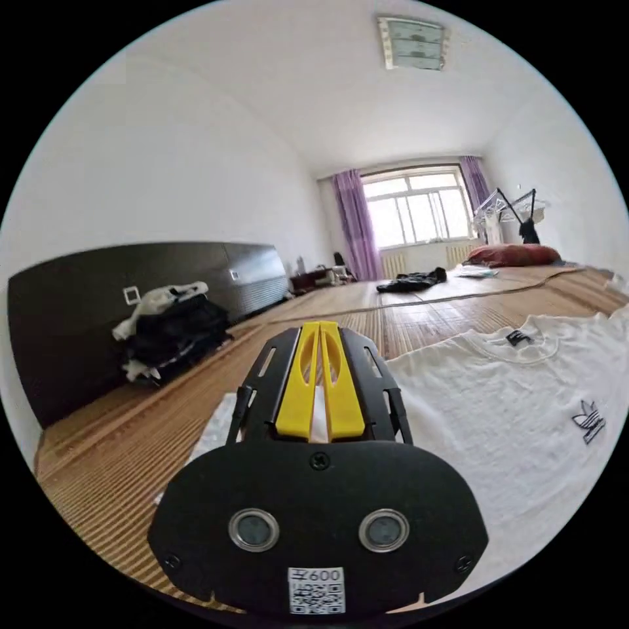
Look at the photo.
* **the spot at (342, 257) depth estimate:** 454 cm
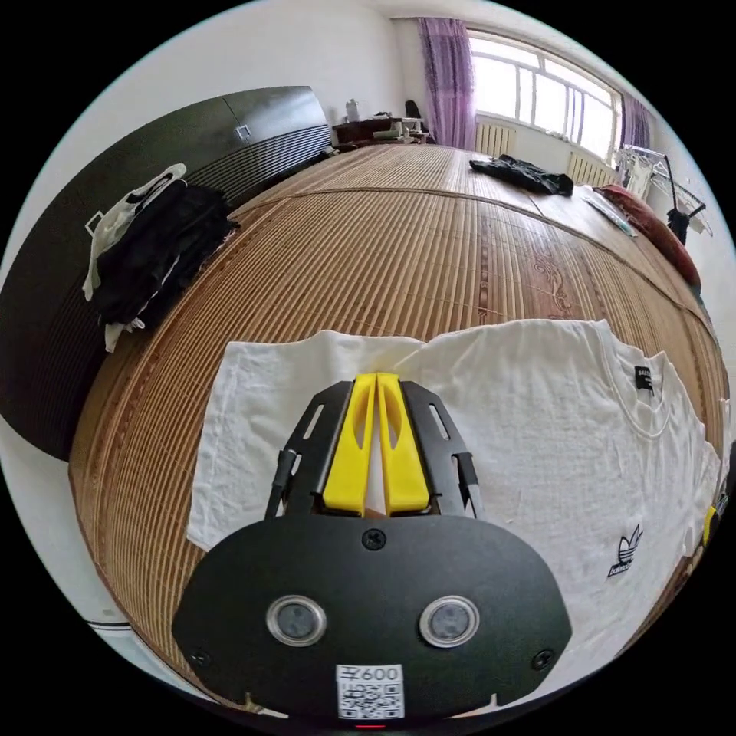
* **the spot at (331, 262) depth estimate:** 33 cm
